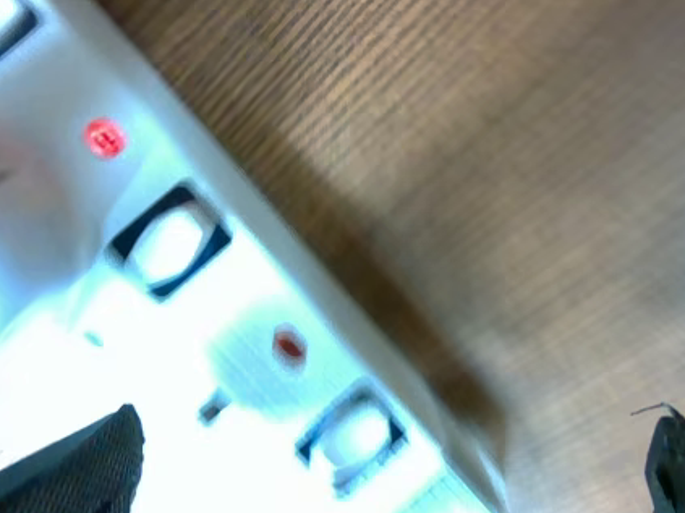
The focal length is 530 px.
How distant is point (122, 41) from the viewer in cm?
11.5

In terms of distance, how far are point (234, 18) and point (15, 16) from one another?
39 mm

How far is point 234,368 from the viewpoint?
0.107m

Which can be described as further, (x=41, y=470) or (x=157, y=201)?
(x=157, y=201)

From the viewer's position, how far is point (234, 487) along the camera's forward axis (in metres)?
0.113

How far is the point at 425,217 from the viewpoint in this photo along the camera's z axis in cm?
11.3

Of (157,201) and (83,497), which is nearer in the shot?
(83,497)

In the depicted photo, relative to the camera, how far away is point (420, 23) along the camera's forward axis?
0.338ft

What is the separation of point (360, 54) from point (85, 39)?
5.2 cm

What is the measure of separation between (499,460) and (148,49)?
0.123 metres

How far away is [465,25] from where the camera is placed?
0.101 metres

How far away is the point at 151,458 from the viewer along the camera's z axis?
11.5 cm

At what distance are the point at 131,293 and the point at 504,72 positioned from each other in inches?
3.33

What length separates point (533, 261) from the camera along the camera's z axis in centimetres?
10.9

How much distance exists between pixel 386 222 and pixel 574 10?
56 mm

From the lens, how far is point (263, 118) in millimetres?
116

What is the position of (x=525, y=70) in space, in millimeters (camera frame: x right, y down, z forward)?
(36, -37, 100)

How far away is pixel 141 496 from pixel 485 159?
103 millimetres

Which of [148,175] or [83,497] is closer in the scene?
[83,497]

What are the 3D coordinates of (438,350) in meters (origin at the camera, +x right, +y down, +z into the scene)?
(0.022, 0.022, 0.120)

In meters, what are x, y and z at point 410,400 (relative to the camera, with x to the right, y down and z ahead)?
(0.015, 0.031, 0.111)
